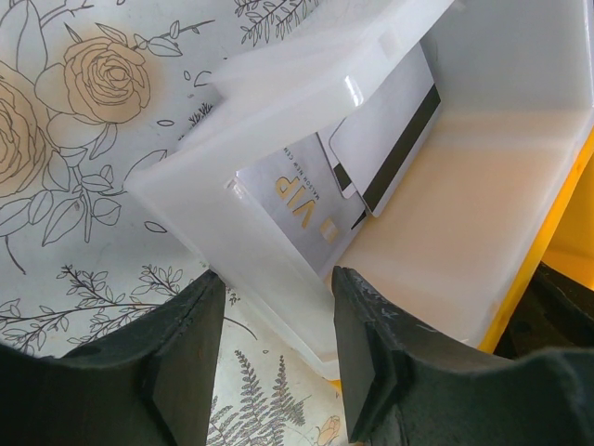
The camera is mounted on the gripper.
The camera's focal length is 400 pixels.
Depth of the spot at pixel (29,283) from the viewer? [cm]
11.9 cm

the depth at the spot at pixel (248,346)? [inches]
7.1 in

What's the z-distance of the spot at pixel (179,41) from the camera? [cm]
13.7 cm

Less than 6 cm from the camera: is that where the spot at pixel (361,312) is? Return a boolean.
false

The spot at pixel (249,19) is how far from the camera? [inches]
6.1 in

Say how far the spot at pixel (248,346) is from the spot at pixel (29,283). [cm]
9.3 cm

